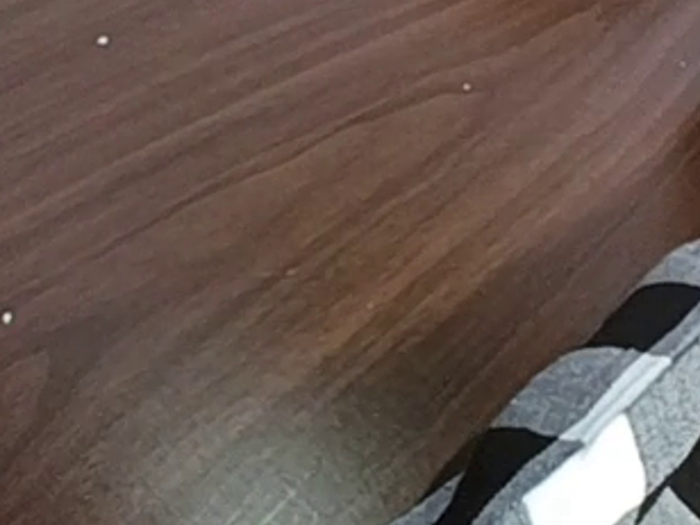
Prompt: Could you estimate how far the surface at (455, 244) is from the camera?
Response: Its depth is about 0.278 m.

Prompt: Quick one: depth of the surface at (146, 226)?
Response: It's 0.249 m away.

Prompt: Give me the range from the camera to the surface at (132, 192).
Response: I'd estimate 0.254 m.

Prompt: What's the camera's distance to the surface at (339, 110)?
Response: 0.297 m, roughly.

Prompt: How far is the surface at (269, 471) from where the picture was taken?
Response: Roughly 0.218 m from the viewpoint.

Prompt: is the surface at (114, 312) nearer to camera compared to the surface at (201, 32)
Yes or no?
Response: Yes

